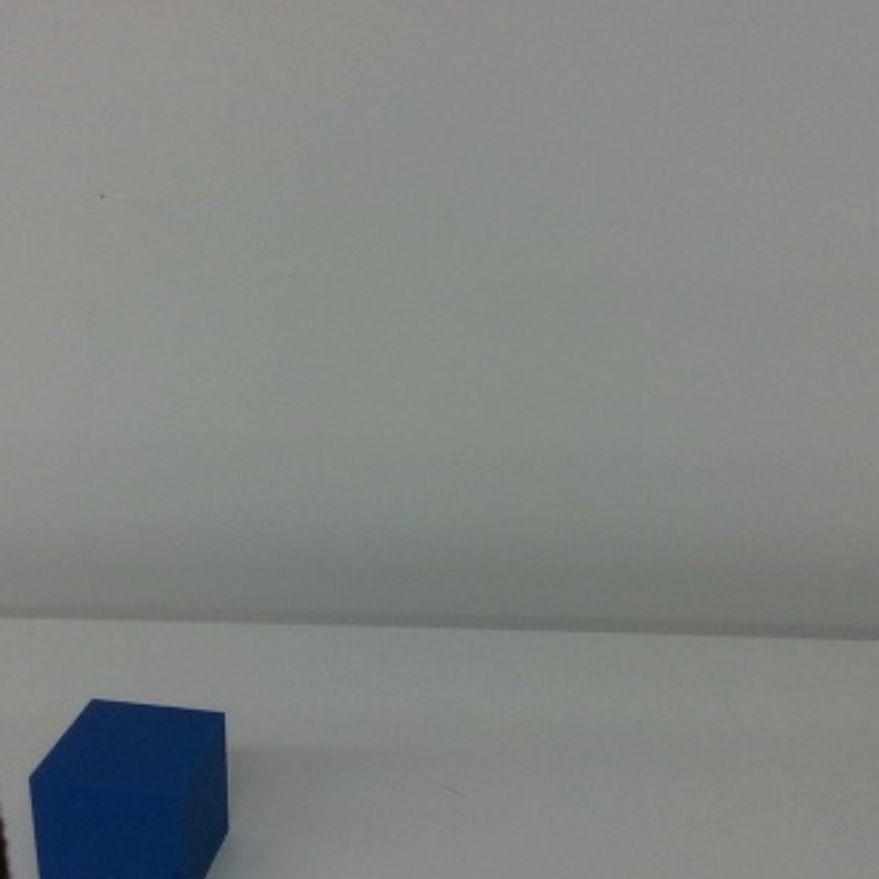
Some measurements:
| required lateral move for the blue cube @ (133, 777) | left |
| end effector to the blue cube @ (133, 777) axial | 9.6 inches |
